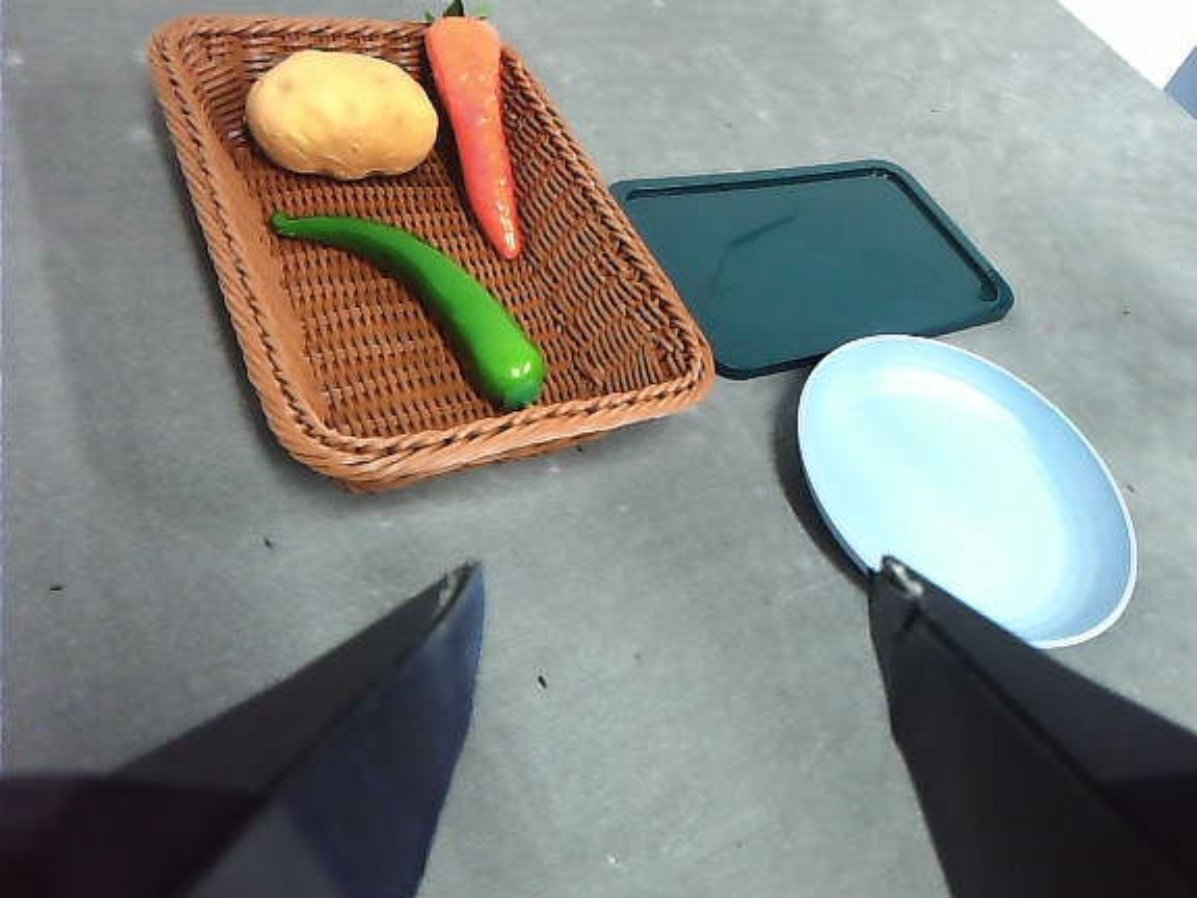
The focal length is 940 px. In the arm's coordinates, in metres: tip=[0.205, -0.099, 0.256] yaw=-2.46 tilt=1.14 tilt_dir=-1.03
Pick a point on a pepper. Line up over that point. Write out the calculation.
Pepper: pixel (429, 296)
Going straight down, the gripper lands: below the picture
Gap right in the picture ≈ -0.062 m
Gap up in the picture ≈ 0.272 m
Picture right, in the arm's axes = (cos(yaw), sin(yaw)) = (cos(-2.46), sin(-2.46)) = (-0.777, -0.630)
Picture up, in the arm's axes = (-sin(yaw), cos(yaw)) = (0.630, -0.777)
Move = gap right × picture right + gap up × picture up = -0.062 × (-0.777, -0.630) + 0.272 × (0.630, -0.777) = (0.220, -0.172) m
Goal = tip + move = (0.205, -0.099) + (0.220, -0.172) = (0.425, -0.271) m
Length of the move = √(0.220² + (-0.172)²) = 0.279 m
Lined up before moving (within 0.02 m)? 0.279 ≥ 0.02, so no
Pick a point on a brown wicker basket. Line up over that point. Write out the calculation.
Brown wicker basket: pixel (235, 304)
Going straight down, the gripper lands: below the picture
Gap right in the picture ≈ -0.128 m
Gap up in the picture ≈ 0.209 m
Picture right, in the arm's axes = (cos(yaw), sin(yaw)) = (cos(-2.46), sin(-2.46)) = (-0.777, -0.630)
Picture up, in the arm's axes = (-sin(yaw), cos(yaw)) = (0.630, -0.777)
Move = gap right × picture right + gap up × picture up = -0.128 × (-0.777, -0.630) + 0.209 × (0.630, -0.777) = (0.231, -0.082) m
Goal = tip + move = (0.205, -0.099) + (0.231, -0.082) = (0.436, -0.181) m
Length of the move = √(0.231² + (-0.082)²) = 0.245 m
Lined up before moving (within 0.02 m)? 0.245 ≥ 0.02, so no
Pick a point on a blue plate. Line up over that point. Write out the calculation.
Blue plate: pixel (967, 485)
Going straight down, the gripper lands: below the picture
Gap right in the picture ≈ 0.244 m
Gap up in the picture ≈ 0.260 m
Picture right, in the arm's axes = (cos(yaw), sin(yaw)) = (cos(-2.46), sin(-2.46)) = (-0.777, -0.630)
Picture up, in the arm's axes = (-sin(yaw), cos(yaw)) = (0.630, -0.777)
Move = gap right × picture right + gap up × picture up = 0.244 × (-0.777, -0.630) + 0.260 × (0.630, -0.777) = (-0.026, -0.356) m
Goal = tip + move = (0.205, -0.099) + (-0.026, -0.356) = (0.179, -0.455) m
Length of the move = √((-0.026)² + (-0.356)²) = 0.357 m
Lined up before moving (within 0.02 m)? 0.357 ≥ 0.02, so no
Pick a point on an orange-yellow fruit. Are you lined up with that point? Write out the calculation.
Orange-yellow fruit: pixel (337, 111)
Going straight down, the gripper lands: below the picture
Gap right in the picture ≈ -0.124 m
Gap up in the picture ≈ 0.353 m
Picture right, in the arm's axes = (cos(yaw), sin(yaw)) = (cos(-2.46), sin(-2.46)) = (-0.777, -0.630)
Picture up, in the arm's axes = (-sin(yaw), cos(yaw)) = (0.630, -0.777)
Move = gap right × picture right + gap up × picture up = -0.124 × (-0.777, -0.630) + 0.353 × (0.630, -0.777) = (0.319, -0.196) m
Goal = tip + move = (0.205, -0.099) + (0.319, -0.196) = (0.524, -0.295) m
Length of the move = √(0.319² + (-0.196)²) = 0.374 m
Lined up (within 0.02 m)? 0.374 ≥ 0.02, so no
